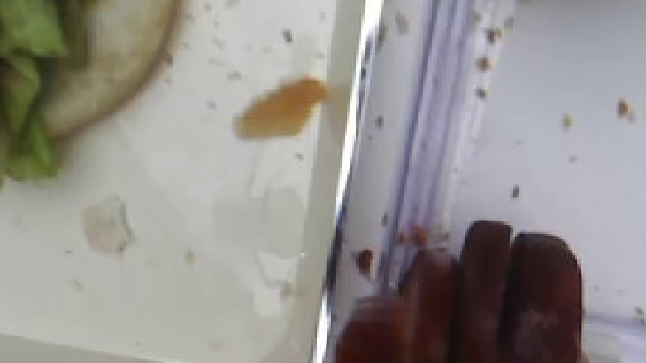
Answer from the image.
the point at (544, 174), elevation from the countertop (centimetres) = 0.0
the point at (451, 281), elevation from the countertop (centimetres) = 4.7
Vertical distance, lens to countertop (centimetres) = 21.0
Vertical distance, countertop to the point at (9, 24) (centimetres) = 3.3
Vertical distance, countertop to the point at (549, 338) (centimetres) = 5.5
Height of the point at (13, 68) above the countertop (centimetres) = 3.0
